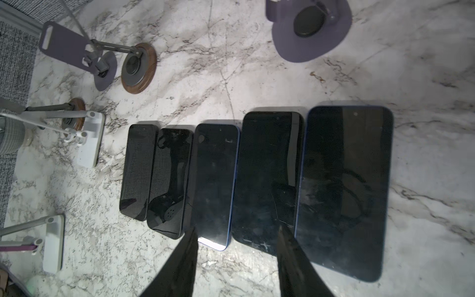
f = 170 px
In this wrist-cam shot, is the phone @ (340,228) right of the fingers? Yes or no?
yes
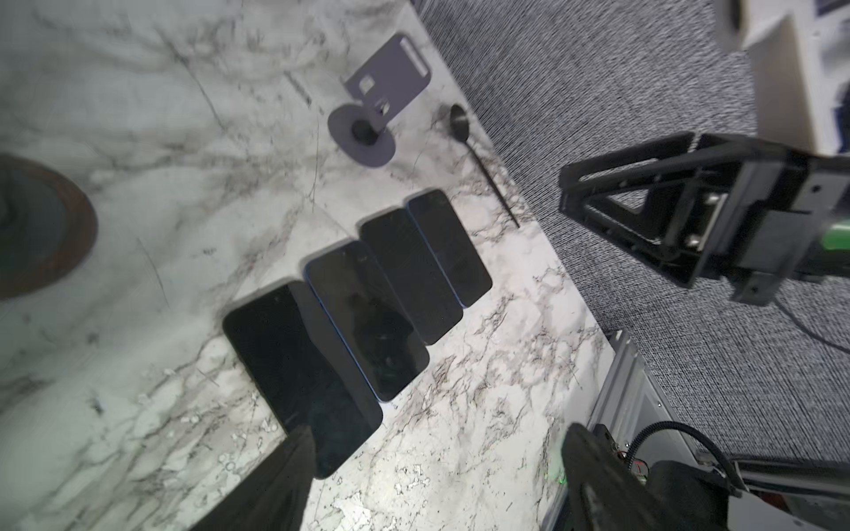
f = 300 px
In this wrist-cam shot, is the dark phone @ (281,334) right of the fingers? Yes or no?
no
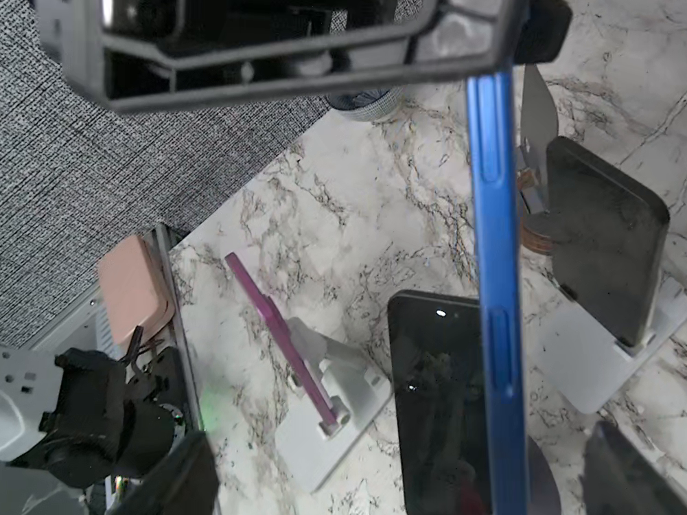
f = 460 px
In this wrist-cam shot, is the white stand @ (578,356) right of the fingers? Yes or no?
yes
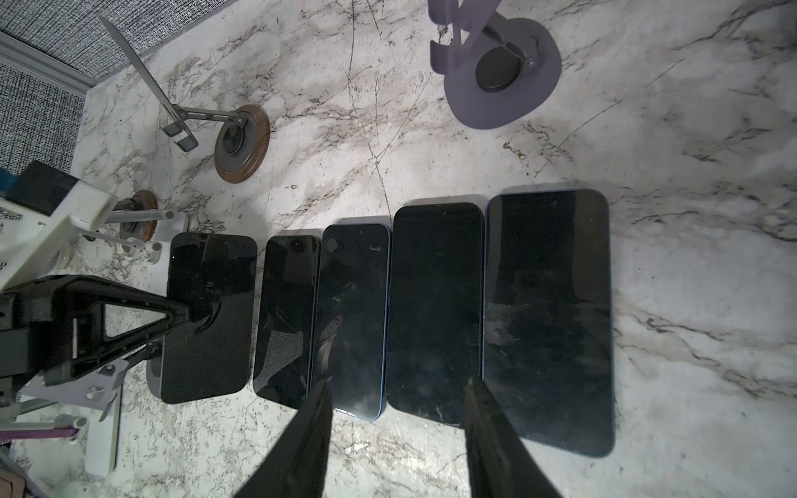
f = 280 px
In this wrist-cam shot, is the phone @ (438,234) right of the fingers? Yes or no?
yes
